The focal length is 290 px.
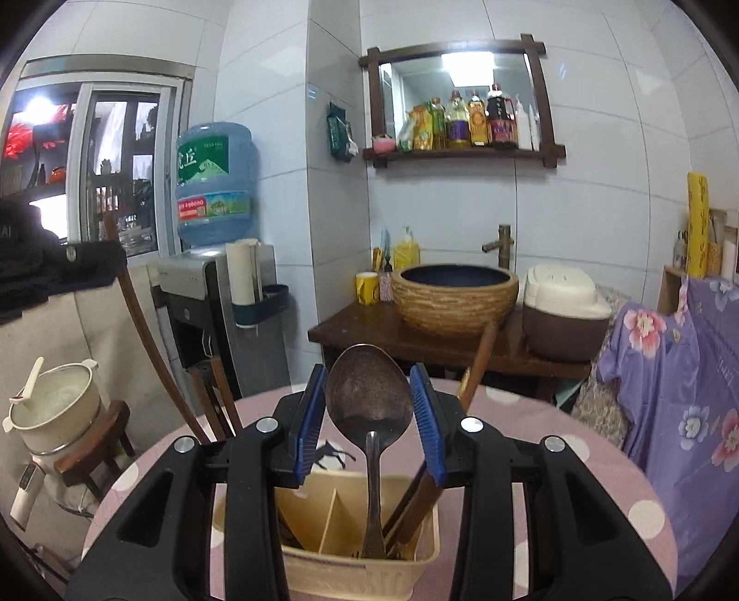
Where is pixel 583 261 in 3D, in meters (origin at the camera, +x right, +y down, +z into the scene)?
(0.798, -0.139, 0.831)

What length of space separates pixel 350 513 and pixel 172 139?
1.203m

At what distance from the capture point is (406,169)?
102.7 centimetres

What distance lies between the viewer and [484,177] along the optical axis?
91.2cm

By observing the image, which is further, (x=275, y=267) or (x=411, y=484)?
(x=275, y=267)

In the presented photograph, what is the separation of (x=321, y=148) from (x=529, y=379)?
90.1 cm

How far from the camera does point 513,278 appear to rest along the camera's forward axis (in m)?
0.727

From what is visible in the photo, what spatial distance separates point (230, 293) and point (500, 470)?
796 millimetres

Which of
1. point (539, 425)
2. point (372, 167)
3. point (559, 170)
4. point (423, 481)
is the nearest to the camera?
point (423, 481)

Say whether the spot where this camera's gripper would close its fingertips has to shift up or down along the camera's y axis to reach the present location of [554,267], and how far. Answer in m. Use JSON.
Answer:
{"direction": "up", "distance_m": 0.120}

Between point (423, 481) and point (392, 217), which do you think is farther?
point (392, 217)

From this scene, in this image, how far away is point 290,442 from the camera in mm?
75

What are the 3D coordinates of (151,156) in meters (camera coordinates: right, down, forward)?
(-0.818, -0.536, 0.733)

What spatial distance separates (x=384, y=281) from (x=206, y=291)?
615 millimetres

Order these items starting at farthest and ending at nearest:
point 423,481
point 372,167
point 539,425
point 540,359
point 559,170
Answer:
point 372,167
point 559,170
point 540,359
point 539,425
point 423,481

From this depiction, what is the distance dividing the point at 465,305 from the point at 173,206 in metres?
1.043

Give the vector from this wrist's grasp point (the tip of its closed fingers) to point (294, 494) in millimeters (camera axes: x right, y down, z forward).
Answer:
(-60, 120, 53)

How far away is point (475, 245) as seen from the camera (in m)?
1.001

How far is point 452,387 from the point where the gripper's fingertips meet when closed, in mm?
439

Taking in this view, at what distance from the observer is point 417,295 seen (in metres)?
0.708

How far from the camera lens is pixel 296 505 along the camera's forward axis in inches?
7.23

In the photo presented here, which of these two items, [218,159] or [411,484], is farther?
[218,159]

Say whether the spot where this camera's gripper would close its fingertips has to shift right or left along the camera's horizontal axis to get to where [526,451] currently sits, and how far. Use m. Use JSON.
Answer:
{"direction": "right", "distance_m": 0.047}

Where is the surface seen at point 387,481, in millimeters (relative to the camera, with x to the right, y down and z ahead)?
(13, 127, 169)

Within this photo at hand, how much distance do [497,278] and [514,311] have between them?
0.134 m

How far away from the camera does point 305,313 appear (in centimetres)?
91.0

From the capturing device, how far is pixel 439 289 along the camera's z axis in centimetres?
67.0
